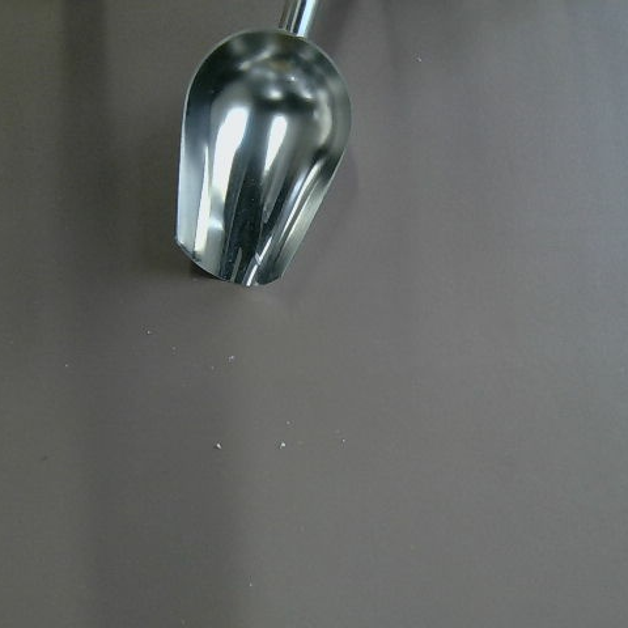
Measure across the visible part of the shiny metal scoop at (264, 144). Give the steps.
Actual span ≈ 14.6 cm
Edge pixels: (254, 284), (273, 31)
Span in the image = sqrt((273 - 254)^2 + (284 - 31)^2) = 254 px
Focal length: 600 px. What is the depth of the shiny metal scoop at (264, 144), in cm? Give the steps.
Distance = focal length * actual span / span in the image = 600 * 14.6 / 254 = 34.5 cm
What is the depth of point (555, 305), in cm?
38.9
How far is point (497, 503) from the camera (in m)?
0.38
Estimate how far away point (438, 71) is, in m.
0.39
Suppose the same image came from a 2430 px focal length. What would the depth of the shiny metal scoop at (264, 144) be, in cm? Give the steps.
Distance = focal length * actual span / span in the image = 2430 * 14.6 / 254 = 139.7 cm
